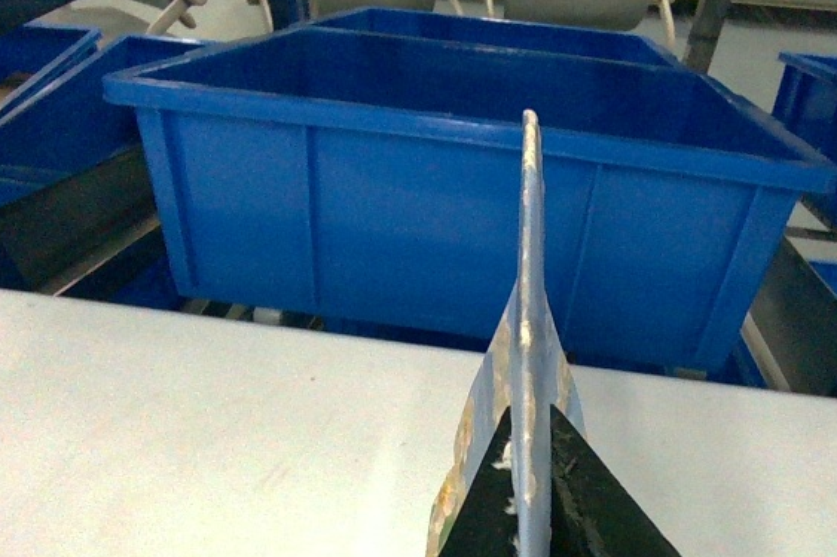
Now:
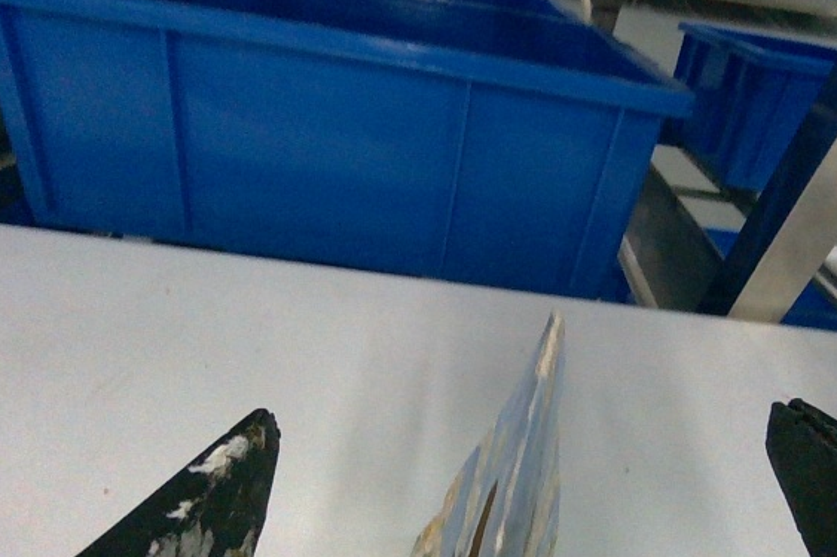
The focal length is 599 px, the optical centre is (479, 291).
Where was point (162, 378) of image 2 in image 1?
[315, 471]
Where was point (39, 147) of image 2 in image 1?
[187, 232]
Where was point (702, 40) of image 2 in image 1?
[807, 73]
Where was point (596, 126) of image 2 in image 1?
[730, 203]
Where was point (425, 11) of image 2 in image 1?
[526, 64]
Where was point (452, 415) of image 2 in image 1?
hidden
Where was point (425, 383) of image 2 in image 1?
hidden
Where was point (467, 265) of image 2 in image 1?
[589, 337]
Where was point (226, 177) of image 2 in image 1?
[356, 256]
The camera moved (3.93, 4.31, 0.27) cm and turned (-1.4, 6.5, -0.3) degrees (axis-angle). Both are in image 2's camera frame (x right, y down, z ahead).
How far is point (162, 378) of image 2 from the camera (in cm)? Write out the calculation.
In image 1: (315, 471)
Lens distortion: small
Corrected for the turn = (315, 471) rotated by (1.4, -6.5, 0.3) degrees = (240, 461)
Shift in y = 461 - 378 = 83 px
Pixels from centre = 461 - 291 = 170 px
Depth = (focal length · move down - pixels from centre · move ahead) / shift = (599 · 4.31 - 170 · 0.27) / 83 = (2581.69 - 45.9) / 83 = 2535.79 / 83 = 30.6 cm
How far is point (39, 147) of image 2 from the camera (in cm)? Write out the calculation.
In image 1: (187, 232)
Lens distortion: small
Corrected for the turn = (187, 232) rotated by (1.4, -6.5, 0.3) degrees = (97, 211)
Shift in y = 211 - 147 = 64 px
Pixels from centre = 211 - 291 = -80 px
Depth = (focal length · move down - pixels from centre · move ahead) / shift = (599 · 4.31 - (-80) · 0.27) / 64 = (2581.69 - (-21.6)) / 64 = 2603.29 / 64 = 40.7 cm
